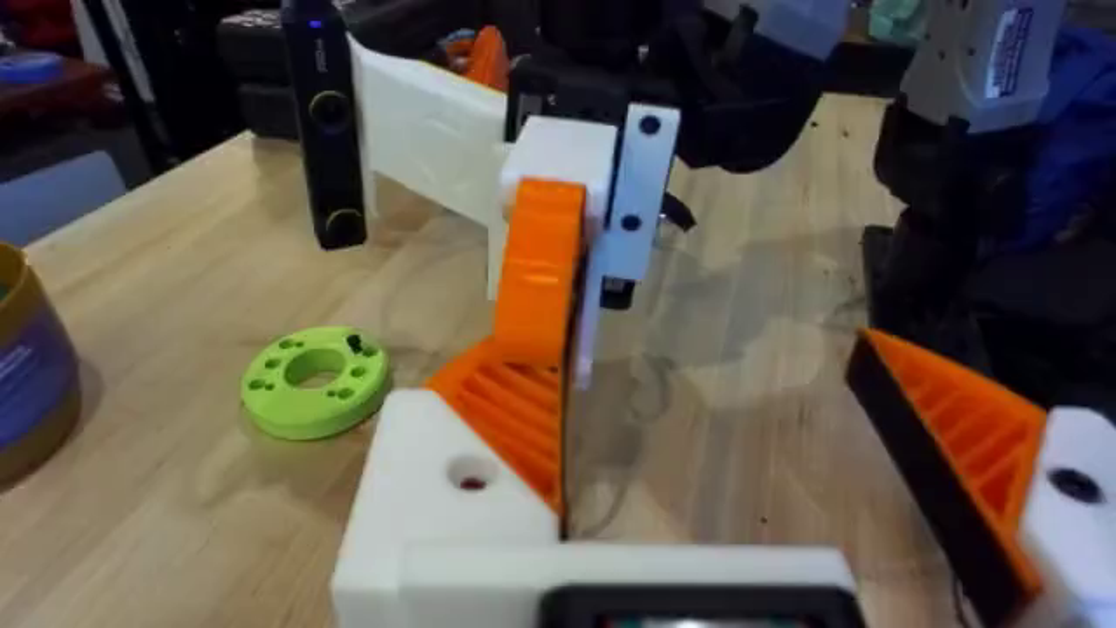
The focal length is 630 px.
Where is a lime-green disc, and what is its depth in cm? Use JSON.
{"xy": [316, 384], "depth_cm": 41.3}
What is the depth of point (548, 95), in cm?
23.3
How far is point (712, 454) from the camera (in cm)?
36.8
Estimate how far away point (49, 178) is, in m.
1.262
